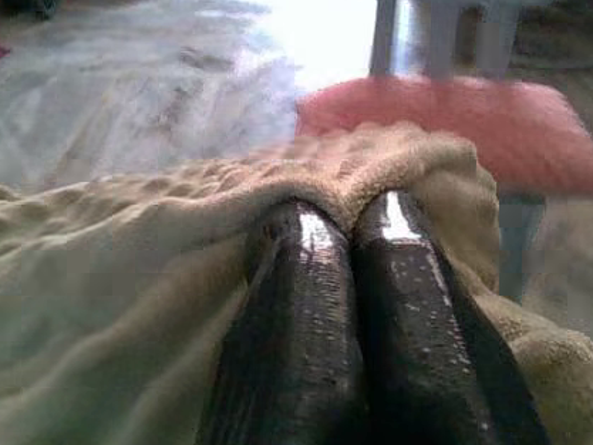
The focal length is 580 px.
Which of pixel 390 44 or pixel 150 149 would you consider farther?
pixel 150 149

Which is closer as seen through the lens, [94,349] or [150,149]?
[94,349]

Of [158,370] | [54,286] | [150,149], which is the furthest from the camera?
[150,149]

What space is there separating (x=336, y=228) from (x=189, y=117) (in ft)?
4.494

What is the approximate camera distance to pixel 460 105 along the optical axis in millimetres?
816

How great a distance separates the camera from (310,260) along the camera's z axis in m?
0.072

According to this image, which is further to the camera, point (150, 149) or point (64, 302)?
point (150, 149)

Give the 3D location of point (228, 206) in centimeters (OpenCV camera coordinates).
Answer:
(-1.2, -0.3, 10.5)

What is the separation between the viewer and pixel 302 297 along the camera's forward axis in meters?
0.066

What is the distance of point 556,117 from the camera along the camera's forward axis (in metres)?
0.807

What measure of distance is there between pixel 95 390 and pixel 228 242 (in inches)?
1.34

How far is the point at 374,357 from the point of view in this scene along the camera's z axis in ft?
0.215

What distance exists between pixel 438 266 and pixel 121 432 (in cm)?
6.2

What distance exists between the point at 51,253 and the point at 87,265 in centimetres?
1.5

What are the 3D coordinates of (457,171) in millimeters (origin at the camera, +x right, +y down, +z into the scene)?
(37, -12, 131)

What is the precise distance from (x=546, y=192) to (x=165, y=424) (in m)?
0.733

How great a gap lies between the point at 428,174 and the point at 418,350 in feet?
0.203

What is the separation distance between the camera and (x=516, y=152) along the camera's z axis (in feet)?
2.475

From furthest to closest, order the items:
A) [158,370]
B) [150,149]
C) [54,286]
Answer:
[150,149], [54,286], [158,370]

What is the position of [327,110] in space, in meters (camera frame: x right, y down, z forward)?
(0.046, -0.162, 0.829)

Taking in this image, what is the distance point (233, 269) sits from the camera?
104 millimetres

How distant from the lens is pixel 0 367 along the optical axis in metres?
0.122

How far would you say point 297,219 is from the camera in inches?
3.33
